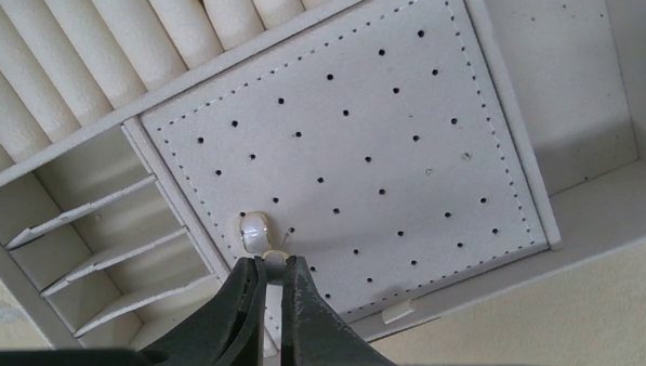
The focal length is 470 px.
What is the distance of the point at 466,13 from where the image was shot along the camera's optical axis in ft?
0.435

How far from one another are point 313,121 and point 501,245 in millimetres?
75

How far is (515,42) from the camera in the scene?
0.166 meters

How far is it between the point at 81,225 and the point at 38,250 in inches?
0.98

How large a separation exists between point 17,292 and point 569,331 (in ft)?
0.882

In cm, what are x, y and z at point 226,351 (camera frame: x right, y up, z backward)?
(-1.6, -2.7, -7.4)

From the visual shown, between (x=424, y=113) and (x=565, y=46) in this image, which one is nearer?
(x=424, y=113)

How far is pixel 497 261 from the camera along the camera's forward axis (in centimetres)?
15.8

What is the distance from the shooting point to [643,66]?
6.16 inches

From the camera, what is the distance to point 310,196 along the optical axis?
5.96 inches

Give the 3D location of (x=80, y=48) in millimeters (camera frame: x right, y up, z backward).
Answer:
(-75, 41, -139)

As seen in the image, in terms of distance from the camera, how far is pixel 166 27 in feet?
0.455

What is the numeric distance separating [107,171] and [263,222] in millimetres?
76

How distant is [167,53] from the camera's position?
0.139 meters

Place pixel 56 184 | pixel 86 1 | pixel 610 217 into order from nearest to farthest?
pixel 86 1 < pixel 610 217 < pixel 56 184

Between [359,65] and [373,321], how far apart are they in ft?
0.286

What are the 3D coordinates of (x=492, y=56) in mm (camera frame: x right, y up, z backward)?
(48, 36, -135)

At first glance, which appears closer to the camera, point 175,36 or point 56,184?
point 175,36

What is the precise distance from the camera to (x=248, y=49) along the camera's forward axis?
0.438 ft

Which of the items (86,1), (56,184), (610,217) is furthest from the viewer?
(56,184)

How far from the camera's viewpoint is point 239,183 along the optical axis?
149mm

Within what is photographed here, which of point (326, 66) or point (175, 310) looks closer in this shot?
point (326, 66)

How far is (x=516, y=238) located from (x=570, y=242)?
0.059 ft
